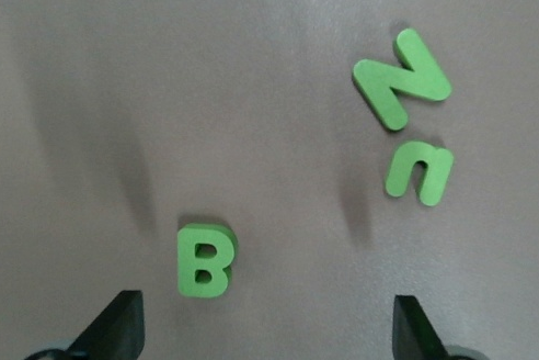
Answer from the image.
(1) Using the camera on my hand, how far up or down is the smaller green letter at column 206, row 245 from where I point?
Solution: up: 1.9 centimetres
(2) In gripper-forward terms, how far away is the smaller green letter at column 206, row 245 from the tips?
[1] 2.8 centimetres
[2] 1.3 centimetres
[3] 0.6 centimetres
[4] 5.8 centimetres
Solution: [1]
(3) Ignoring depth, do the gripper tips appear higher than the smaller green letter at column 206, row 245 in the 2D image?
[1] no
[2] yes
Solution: [1]
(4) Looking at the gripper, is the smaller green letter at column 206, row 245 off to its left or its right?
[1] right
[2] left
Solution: [2]
